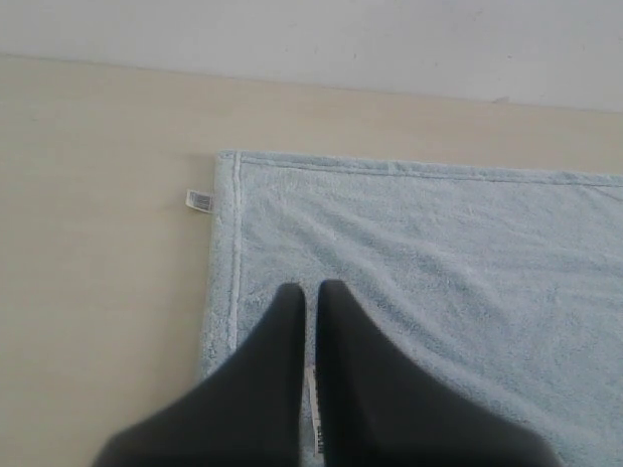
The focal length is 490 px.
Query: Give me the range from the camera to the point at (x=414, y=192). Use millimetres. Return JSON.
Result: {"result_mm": 465}
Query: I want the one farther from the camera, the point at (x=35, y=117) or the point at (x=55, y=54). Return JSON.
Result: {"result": "point at (x=55, y=54)"}
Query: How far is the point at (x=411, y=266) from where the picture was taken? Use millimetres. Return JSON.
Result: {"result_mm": 383}
